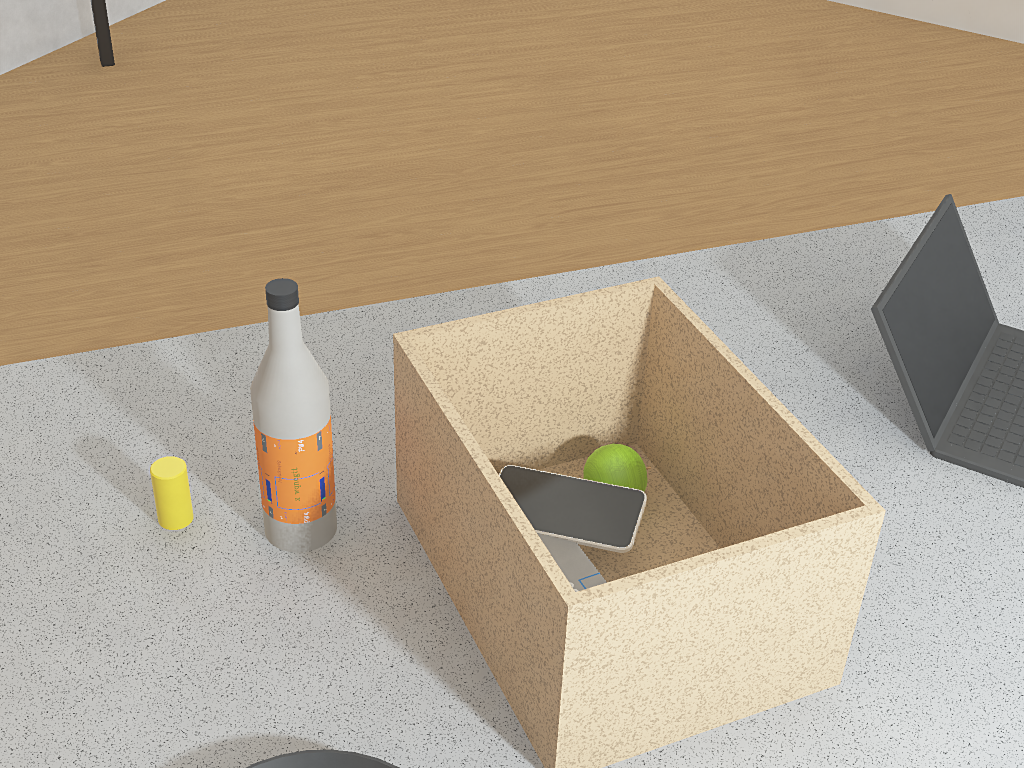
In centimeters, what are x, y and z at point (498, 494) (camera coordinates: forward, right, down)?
(116.0, -1.1, 9.4)

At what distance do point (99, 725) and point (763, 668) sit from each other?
1.962 ft

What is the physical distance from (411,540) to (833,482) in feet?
1.500

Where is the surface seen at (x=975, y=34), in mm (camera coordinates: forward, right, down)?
(4321, 1470, -1108)

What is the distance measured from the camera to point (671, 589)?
1.099 m

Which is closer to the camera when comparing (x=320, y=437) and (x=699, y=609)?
(x=699, y=609)

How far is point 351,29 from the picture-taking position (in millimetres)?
4189

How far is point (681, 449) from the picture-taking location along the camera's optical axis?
1464 mm

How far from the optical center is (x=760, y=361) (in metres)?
1.711

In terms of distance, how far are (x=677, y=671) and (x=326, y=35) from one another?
332.7 cm

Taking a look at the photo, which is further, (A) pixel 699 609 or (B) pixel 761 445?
(B) pixel 761 445

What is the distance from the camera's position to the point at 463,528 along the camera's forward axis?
4.169ft

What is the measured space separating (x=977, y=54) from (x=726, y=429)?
325.7 cm

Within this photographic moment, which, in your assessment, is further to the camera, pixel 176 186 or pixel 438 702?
pixel 176 186

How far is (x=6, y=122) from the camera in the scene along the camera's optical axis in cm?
360.7

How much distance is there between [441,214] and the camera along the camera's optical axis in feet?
10.793

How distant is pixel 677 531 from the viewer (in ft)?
4.756

